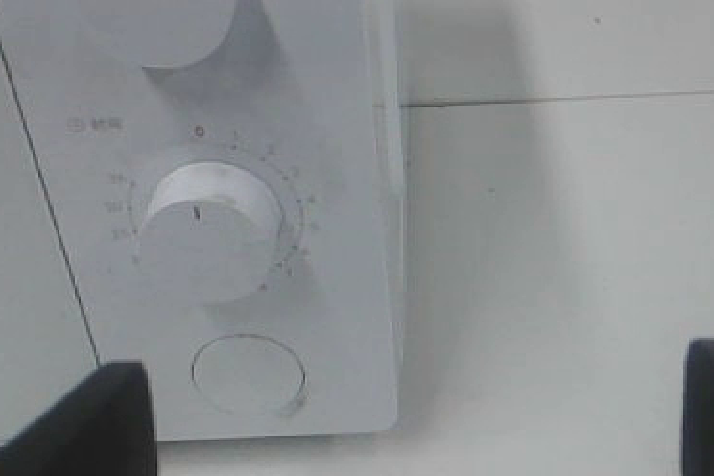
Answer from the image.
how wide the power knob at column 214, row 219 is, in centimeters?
3.7 centimeters
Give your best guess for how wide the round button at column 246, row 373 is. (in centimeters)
3.6 centimeters
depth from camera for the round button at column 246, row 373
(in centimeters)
30.9 centimeters
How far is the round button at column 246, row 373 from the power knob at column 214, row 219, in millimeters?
75 millimeters
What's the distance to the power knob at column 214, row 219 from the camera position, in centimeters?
25.5 centimeters
